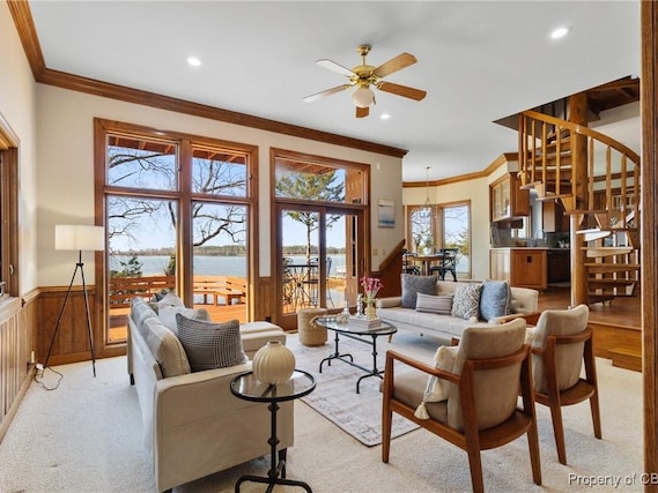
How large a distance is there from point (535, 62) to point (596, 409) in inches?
124

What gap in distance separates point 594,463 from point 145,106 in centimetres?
525

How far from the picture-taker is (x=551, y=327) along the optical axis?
2.19m

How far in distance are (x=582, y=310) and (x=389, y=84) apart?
2.37 metres

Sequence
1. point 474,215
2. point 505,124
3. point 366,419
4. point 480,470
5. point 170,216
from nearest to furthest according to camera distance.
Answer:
point 480,470, point 366,419, point 170,216, point 505,124, point 474,215

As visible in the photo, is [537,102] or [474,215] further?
[474,215]

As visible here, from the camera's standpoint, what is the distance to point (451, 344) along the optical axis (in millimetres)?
4044

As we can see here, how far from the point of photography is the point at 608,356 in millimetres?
4121

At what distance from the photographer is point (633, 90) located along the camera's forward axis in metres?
4.77

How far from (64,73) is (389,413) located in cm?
450

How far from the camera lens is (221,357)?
2.00m

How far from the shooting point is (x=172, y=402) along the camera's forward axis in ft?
5.80

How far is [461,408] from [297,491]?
0.95 meters

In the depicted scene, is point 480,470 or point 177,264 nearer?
point 480,470

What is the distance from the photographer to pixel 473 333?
5.74 ft

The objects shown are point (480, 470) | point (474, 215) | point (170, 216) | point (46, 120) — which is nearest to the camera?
point (480, 470)

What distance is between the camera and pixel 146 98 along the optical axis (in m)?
4.38

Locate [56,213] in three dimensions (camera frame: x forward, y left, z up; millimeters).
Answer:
(3914, 2916, 358)

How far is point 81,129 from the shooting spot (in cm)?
405

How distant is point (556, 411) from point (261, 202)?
418 cm

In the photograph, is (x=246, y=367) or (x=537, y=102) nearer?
(x=246, y=367)

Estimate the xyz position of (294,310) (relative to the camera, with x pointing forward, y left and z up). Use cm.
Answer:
(572, 54, -98)

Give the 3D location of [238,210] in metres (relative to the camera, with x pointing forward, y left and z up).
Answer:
(5.23, 1.28, 0.51)
